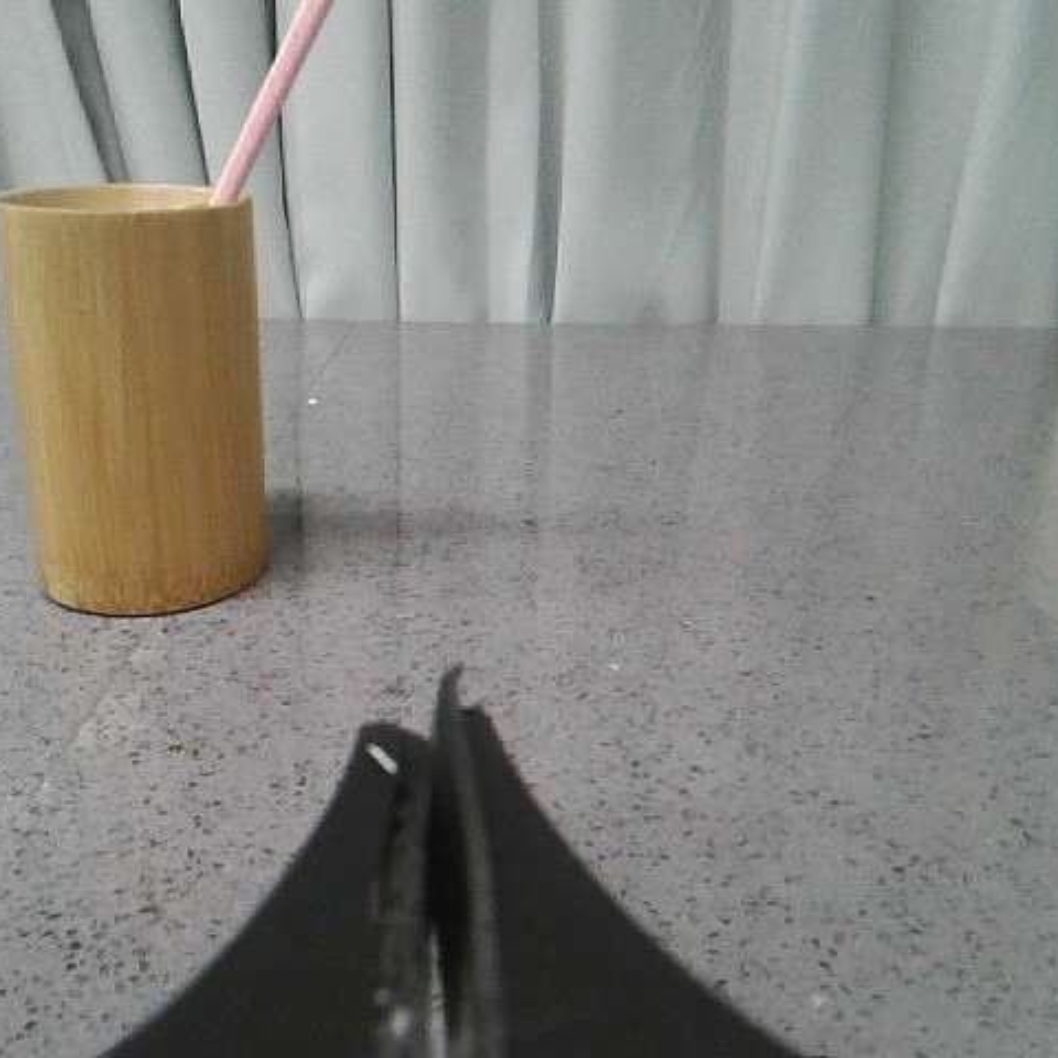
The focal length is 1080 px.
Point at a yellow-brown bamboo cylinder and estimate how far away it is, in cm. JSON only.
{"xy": [131, 395], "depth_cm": 33.1}
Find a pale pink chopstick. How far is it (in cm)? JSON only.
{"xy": [267, 100], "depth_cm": 32.9}
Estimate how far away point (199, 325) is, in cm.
33.1
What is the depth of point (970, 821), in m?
0.259
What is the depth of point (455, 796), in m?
0.094
